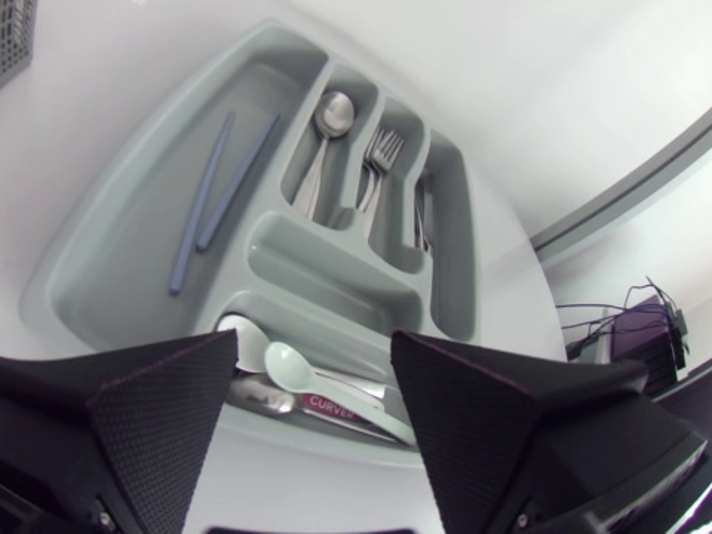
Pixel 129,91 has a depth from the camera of 0.206 meters.
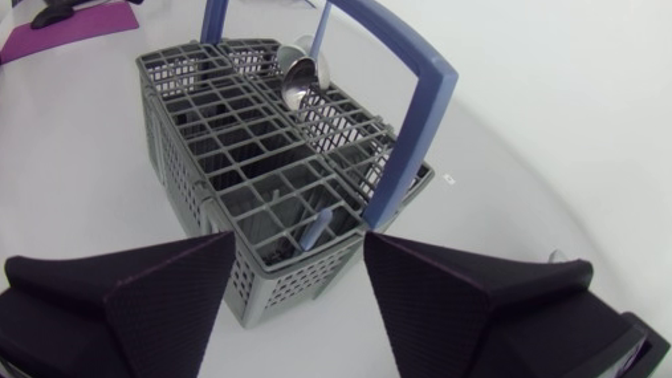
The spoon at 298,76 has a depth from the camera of 0.198 meters.
